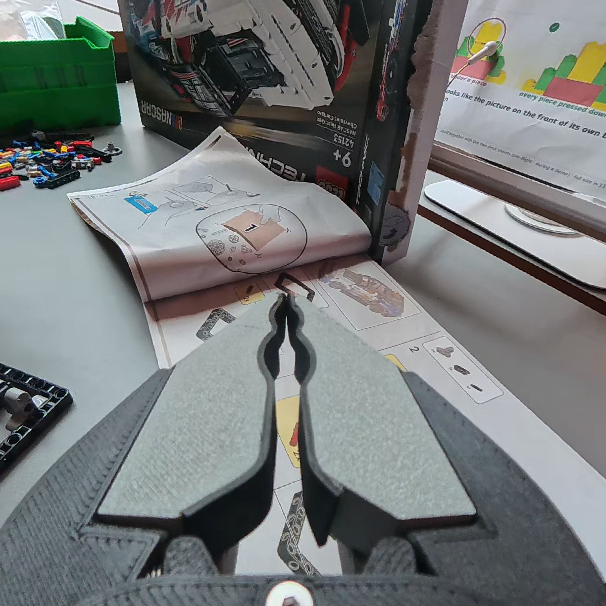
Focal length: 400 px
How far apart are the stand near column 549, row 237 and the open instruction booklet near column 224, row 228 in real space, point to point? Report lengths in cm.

32.1 centimetres

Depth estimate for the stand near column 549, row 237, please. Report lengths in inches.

16.1 inches

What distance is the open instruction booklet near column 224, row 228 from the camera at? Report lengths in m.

0.298 metres

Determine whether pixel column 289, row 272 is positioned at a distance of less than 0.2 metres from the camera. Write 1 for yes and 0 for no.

0

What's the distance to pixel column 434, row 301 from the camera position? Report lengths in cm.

32.0 centimetres

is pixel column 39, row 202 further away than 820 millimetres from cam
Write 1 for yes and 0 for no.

0

